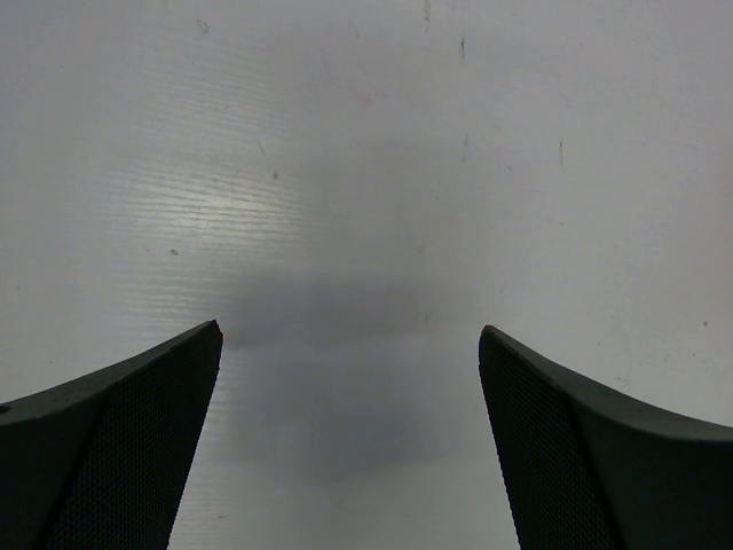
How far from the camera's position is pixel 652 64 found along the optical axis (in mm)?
289

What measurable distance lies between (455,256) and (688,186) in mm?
177

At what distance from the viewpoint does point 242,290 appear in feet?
0.775

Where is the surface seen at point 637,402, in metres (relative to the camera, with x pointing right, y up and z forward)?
(0.052, -0.024, 0.084)

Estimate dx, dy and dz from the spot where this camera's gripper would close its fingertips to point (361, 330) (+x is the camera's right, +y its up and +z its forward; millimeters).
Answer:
(4, -12, 102)

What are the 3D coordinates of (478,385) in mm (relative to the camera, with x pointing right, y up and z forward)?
(68, -64, 268)

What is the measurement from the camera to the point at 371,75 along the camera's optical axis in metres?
0.247

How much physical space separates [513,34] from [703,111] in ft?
0.486

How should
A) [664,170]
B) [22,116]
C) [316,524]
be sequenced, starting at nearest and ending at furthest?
[22,116]
[316,524]
[664,170]

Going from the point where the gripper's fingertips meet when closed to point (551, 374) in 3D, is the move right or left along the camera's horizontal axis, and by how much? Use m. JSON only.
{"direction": "right", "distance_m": 0.048}

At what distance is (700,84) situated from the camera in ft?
0.979

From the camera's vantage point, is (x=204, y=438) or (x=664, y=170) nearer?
(x=204, y=438)

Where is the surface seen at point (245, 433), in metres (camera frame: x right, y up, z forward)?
(-0.064, -0.083, 0.239)

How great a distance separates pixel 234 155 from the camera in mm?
233

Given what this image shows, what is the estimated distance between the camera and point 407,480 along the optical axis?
26.0 centimetres

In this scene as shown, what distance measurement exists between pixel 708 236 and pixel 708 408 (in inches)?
4.71

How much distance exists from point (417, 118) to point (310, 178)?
70 millimetres

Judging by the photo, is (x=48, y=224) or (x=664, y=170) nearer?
(x=48, y=224)

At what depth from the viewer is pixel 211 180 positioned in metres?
0.231

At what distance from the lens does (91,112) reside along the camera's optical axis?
217mm

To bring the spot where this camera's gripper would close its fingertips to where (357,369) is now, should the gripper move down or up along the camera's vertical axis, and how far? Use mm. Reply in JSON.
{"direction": "down", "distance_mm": 34}

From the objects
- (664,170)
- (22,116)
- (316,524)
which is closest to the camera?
(22,116)

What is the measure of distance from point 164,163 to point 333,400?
15.3 centimetres

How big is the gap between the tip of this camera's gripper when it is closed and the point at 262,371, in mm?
108

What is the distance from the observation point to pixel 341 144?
0.245m

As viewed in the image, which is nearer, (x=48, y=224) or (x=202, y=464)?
(x=48, y=224)

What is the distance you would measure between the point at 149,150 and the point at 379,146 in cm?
12.0
